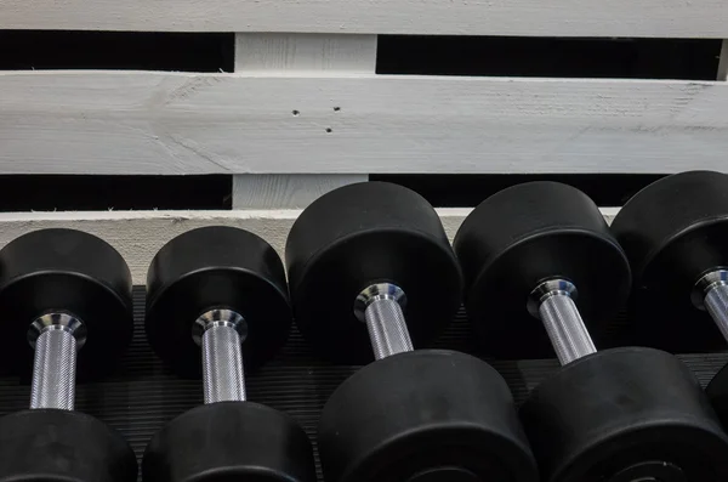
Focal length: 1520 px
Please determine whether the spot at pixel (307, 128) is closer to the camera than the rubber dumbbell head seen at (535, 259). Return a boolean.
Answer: false
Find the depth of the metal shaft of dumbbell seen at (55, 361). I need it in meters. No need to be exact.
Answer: I'd say 1.27 meters.
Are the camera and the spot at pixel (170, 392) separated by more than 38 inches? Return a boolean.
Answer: true
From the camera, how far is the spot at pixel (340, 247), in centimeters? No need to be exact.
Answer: Estimated at 132 centimeters.
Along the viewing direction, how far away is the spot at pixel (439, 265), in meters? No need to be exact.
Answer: It's 1.34 meters away.
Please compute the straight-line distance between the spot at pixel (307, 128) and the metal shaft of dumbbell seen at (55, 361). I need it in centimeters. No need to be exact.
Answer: They're about 43 centimeters apart.
